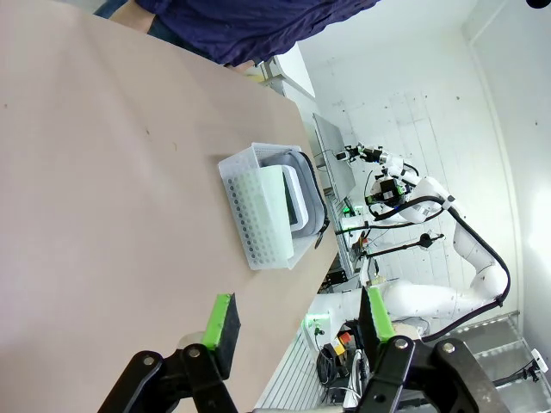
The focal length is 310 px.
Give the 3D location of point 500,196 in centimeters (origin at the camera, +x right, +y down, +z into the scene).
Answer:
(228.9, -14.8, 259.4)

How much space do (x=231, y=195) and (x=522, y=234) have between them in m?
3.260

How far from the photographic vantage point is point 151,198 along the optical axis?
0.352 m

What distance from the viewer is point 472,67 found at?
246.3 centimetres

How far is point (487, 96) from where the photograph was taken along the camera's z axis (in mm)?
2456

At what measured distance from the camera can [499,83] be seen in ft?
7.098

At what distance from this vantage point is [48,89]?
233mm

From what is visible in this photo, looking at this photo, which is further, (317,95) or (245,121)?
(317,95)

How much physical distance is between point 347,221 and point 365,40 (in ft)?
6.551

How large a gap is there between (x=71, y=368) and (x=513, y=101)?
3.114 metres

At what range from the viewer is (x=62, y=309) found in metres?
0.213

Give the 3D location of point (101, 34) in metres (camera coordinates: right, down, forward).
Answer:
(-0.220, -0.223, 0.306)

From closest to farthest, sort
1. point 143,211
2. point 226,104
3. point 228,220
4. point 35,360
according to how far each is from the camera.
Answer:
1. point 35,360
2. point 143,211
3. point 228,220
4. point 226,104

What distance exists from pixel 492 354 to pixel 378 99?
3.122 meters

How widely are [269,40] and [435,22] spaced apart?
2830mm

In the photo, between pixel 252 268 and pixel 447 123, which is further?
pixel 447 123

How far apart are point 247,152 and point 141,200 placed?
0.658 feet

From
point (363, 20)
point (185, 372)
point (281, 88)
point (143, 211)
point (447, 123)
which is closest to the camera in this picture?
point (185, 372)

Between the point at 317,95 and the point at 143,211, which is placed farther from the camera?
the point at 317,95

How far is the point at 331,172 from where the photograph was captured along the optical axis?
1.993 meters

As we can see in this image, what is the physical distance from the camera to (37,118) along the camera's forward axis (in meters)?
0.220

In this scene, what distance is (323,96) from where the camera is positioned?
3.128 meters

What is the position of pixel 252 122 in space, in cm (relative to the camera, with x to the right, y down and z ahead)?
(-5.2, -20.2, 69.2)
